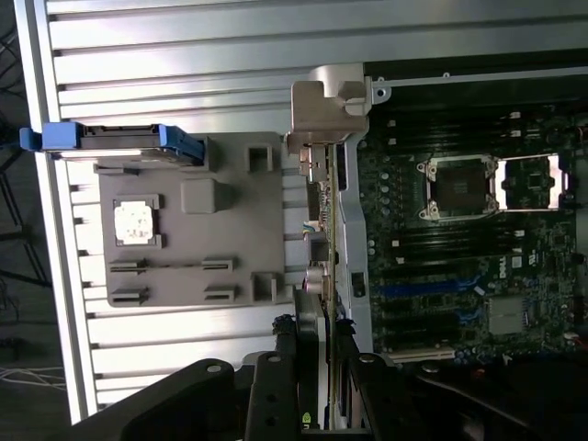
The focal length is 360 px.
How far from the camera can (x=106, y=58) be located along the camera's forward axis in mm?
426

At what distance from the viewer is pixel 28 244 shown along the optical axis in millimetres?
1243

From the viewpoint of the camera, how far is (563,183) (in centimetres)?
37.6

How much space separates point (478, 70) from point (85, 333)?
0.509 meters

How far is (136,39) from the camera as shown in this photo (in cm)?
42.4

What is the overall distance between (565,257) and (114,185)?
1.818ft

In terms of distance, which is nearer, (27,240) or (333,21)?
(333,21)

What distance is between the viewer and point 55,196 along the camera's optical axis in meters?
0.437

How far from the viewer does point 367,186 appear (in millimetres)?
425

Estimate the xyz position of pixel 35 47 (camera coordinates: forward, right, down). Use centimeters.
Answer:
(42.7, -30.8, -21.2)

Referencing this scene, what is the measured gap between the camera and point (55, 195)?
437 mm

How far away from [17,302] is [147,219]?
123.0cm

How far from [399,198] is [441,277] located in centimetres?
10.8

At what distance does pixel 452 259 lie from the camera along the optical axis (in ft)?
1.413

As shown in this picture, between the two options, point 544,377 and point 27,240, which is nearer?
point 544,377

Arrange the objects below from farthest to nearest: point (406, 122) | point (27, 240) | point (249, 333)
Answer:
point (27, 240) → point (249, 333) → point (406, 122)

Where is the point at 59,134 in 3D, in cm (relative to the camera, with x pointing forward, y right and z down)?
(27.6, -18.0, -7.0)

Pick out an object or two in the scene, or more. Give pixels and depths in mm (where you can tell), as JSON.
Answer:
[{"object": "motherboard", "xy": [459, 258], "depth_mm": 429}, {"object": "gpu", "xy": [319, 231]}]
